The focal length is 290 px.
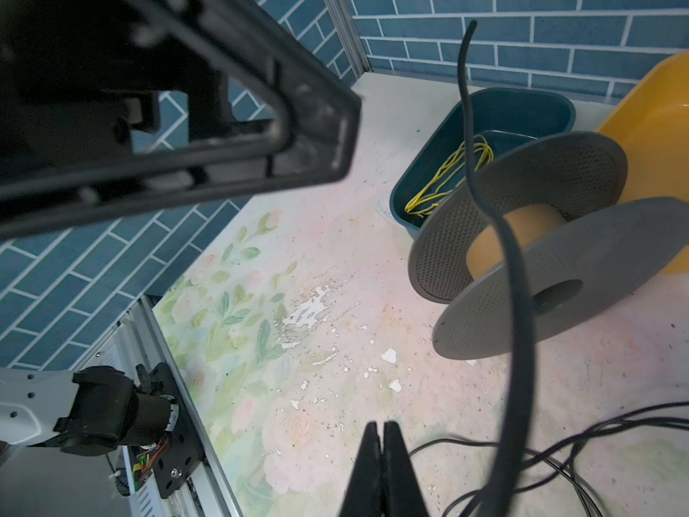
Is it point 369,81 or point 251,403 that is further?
point 369,81

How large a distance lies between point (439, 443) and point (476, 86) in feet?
1.991

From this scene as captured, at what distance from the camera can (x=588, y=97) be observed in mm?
427

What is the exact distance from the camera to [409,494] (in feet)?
0.202

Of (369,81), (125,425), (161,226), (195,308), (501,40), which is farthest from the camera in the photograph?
(369,81)

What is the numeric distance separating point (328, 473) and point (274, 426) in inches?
3.86

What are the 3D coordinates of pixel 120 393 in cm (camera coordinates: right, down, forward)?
(-28.3, 16.3, 40.4)

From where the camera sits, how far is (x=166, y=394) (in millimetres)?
499

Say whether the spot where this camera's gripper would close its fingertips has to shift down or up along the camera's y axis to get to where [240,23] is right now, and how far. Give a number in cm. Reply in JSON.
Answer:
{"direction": "up", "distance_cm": 8.8}

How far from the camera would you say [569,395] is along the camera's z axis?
256 mm

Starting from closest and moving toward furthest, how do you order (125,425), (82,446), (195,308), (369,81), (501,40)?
(82,446), (125,425), (501,40), (195,308), (369,81)

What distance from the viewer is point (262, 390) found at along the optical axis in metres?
0.429

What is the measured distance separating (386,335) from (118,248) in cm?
57.0

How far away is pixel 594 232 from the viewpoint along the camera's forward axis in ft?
0.483

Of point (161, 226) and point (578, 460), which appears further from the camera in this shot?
point (161, 226)

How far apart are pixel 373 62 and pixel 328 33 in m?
0.122

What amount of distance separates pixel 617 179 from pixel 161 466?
2.065 feet

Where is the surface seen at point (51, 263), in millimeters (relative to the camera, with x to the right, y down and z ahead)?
(-511, 9, 583)

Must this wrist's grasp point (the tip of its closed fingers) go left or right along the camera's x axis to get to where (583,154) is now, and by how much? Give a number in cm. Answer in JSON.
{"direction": "right", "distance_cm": 16.1}

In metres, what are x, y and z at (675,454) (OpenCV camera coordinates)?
(0.277, 0.153, 0.204)

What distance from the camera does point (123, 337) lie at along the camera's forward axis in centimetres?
65.1

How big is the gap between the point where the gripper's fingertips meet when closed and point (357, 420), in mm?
284

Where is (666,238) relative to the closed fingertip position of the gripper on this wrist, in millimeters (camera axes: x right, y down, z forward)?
(193, -67, 69)

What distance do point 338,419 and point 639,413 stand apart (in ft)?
1.002

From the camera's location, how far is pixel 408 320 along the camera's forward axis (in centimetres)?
37.3

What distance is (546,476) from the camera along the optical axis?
0.780ft

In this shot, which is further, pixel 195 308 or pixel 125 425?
pixel 195 308
